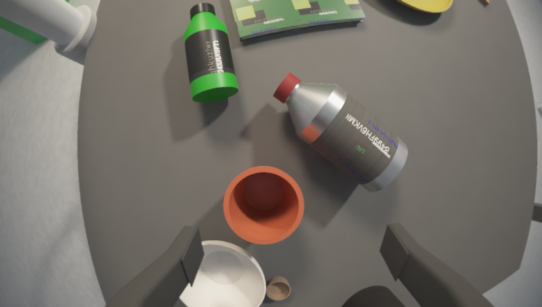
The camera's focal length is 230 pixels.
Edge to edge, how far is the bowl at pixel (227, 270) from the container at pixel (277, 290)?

roughly 1.4 centimeters

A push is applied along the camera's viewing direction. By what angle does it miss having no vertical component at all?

roughly 88 degrees

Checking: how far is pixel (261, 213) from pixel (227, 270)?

roughly 9.0 centimeters

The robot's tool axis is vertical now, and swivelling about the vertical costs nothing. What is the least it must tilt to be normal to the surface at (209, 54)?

roughly 11 degrees

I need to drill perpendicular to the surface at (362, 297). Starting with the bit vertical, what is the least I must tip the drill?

roughly 90 degrees

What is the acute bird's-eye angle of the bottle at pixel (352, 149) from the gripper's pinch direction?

roughly 36 degrees

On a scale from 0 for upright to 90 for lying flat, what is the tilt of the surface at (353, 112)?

roughly 69 degrees

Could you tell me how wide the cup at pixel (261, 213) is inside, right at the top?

roughly 5.7 centimeters

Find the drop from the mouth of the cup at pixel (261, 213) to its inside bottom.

roughly 7.3 centimeters

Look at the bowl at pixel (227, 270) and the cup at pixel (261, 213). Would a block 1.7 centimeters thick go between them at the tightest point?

yes

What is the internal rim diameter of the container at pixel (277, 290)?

roughly 2.8 centimeters

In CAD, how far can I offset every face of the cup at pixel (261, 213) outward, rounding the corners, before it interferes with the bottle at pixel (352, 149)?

roughly 3.8 centimeters

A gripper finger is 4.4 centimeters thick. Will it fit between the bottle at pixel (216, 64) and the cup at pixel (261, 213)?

yes

